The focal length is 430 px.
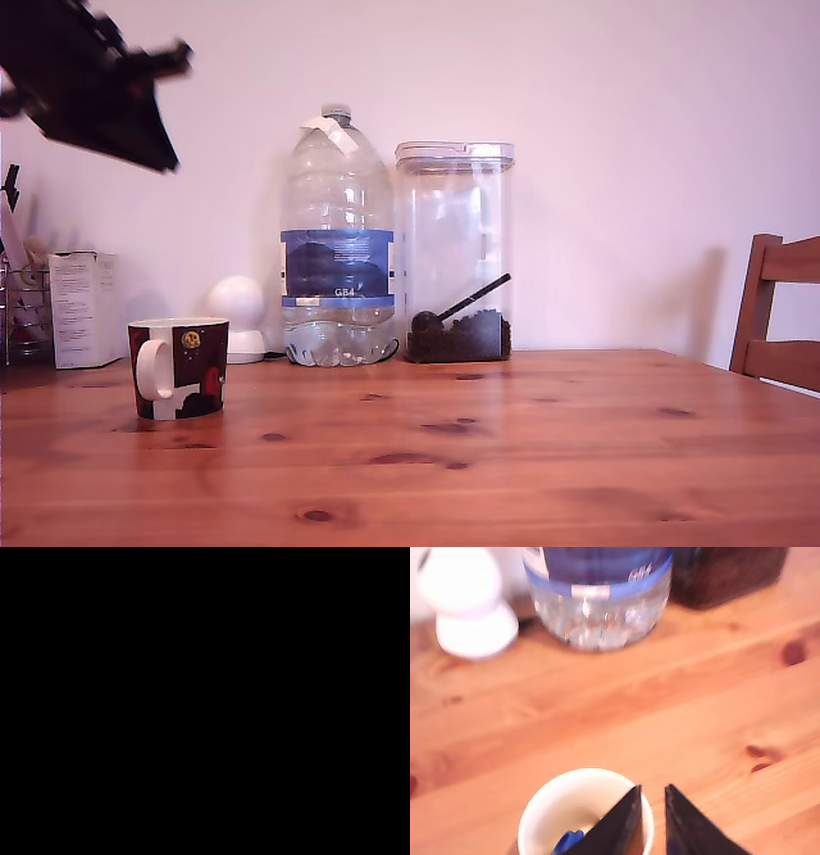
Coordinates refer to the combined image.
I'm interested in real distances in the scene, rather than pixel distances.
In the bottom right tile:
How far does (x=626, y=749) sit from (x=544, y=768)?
75 millimetres

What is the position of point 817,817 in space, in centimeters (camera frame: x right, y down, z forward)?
(16.2, 9.4, 33.9)

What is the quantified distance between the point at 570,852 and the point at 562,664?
38.3cm

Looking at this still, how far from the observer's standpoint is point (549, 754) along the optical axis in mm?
392

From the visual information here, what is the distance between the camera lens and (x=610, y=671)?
1.492 ft

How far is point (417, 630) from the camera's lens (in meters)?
0.510

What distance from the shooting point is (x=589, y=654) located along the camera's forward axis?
1.548 ft

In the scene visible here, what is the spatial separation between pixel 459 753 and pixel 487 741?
2.6 cm

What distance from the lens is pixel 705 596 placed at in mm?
493

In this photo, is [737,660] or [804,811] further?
[737,660]

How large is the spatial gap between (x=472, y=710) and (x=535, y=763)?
0.311 feet

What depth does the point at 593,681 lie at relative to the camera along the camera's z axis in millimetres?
446

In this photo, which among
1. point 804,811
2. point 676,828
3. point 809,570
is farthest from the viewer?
point 809,570

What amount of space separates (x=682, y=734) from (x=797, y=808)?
0.115m

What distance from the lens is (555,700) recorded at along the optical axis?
1.417 feet

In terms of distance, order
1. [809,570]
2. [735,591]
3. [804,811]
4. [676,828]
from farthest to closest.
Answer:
[809,570], [735,591], [804,811], [676,828]

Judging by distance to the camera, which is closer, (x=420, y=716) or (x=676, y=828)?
(x=676, y=828)

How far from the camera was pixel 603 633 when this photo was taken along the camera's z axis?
44.9cm

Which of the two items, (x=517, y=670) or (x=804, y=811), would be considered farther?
(x=517, y=670)

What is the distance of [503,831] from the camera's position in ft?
1.139

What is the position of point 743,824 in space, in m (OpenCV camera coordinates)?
(0.103, 0.098, 0.339)

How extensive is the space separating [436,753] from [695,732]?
237 millimetres

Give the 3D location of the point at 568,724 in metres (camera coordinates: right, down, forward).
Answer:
(-0.045, 0.022, 0.412)
